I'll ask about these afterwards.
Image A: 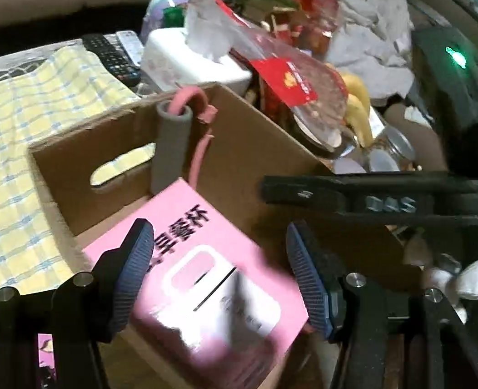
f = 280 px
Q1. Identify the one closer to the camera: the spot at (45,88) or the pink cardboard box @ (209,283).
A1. The pink cardboard box @ (209,283).

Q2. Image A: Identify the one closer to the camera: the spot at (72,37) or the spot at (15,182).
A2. The spot at (15,182).

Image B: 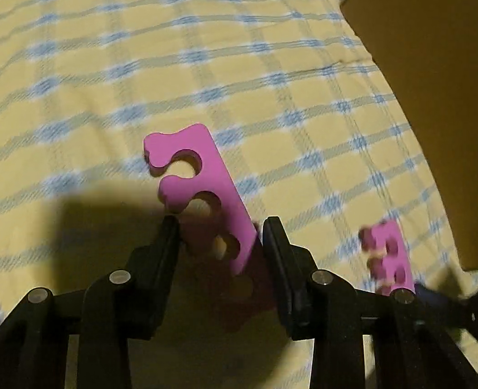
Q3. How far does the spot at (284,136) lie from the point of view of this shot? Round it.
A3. Around 0.16 metres.

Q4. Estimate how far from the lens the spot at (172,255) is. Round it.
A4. Around 0.10 metres.

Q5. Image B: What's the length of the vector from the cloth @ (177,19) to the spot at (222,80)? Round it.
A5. Around 0.06 metres.

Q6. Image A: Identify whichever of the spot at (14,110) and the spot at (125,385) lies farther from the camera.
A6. The spot at (14,110).

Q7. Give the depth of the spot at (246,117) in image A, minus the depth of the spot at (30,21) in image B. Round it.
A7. 0.13 metres.

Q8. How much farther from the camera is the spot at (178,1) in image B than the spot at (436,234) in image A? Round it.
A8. 0.03 metres.

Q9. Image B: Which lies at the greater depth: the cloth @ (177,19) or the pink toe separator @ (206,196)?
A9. The cloth.

